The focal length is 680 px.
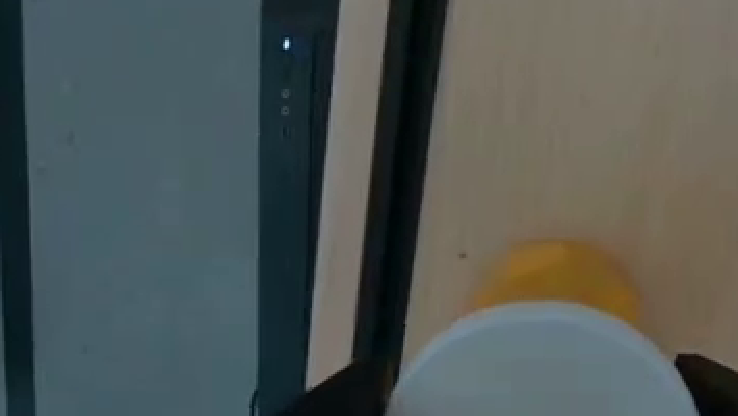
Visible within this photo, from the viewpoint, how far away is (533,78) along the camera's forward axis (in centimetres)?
14.2

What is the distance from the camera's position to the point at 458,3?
0.477 feet

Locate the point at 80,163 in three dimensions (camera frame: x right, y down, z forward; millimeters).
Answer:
(-516, -77, 1339)

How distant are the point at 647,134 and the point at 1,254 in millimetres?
1523

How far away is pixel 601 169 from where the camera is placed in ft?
0.454

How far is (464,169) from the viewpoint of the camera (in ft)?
0.492

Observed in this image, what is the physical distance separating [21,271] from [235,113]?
1.904 feet

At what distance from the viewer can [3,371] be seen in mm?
1499

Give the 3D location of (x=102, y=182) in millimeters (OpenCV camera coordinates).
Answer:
(-474, -43, 1328)

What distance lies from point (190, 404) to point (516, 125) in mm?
1310

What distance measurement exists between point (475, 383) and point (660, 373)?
0.023 metres

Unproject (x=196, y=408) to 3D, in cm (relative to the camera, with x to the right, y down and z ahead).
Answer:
(-32.6, 38.8, 133.3)

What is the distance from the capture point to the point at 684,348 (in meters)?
0.136

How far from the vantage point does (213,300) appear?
127.8cm

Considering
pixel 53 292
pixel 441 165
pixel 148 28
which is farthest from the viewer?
pixel 53 292

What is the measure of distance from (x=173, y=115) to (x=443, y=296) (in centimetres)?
116.1

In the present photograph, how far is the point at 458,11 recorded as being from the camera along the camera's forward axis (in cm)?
14.6

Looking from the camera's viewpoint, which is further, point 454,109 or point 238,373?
point 238,373

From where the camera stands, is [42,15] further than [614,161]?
Yes

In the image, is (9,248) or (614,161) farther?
(9,248)

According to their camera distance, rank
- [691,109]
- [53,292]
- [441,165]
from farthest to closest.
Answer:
[53,292] > [441,165] > [691,109]

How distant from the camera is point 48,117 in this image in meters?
1.350

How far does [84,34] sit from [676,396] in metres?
1.363
